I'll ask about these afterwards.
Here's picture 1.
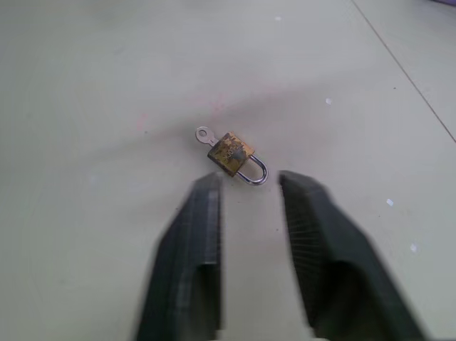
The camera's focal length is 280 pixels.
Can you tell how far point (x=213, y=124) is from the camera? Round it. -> roughly 0.20 metres
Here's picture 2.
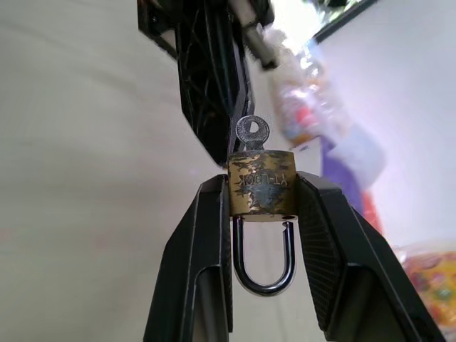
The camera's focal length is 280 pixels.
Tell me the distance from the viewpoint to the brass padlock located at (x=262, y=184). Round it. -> roughly 0.09 metres
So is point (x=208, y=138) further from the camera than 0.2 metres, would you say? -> no
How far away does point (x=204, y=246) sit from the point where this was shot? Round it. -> roughly 0.06 metres
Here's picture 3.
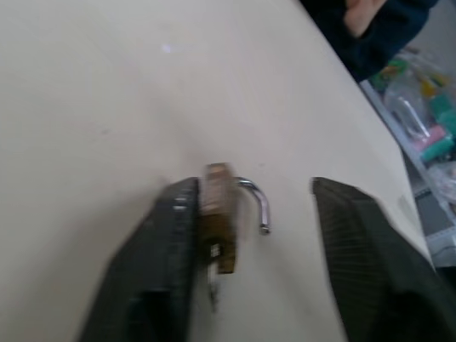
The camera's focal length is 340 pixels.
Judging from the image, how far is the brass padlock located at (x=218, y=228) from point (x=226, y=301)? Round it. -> roughly 0.02 metres
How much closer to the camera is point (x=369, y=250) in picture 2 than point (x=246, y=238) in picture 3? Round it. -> 0.05 metres
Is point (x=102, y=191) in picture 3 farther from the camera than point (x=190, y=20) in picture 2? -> no
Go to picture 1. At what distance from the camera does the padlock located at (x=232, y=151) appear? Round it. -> roughly 0.18 metres
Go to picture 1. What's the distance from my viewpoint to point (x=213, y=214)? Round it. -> roughly 0.07 metres
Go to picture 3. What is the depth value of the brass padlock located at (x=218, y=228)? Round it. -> roughly 0.09 metres
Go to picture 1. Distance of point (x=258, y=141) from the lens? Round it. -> roughly 0.20 metres
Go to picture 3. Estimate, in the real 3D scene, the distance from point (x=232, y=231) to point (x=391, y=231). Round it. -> roughly 0.04 metres
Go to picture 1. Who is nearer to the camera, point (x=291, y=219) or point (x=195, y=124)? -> point (x=291, y=219)
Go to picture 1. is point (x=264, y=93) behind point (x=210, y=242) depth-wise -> yes
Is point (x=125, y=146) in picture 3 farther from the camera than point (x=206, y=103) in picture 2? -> no
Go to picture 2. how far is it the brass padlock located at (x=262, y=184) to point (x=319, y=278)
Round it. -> roughly 0.03 metres
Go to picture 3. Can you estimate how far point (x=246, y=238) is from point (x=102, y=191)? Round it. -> roughly 0.05 metres
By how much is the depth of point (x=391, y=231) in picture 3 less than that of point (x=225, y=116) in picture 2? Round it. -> 0.04 metres
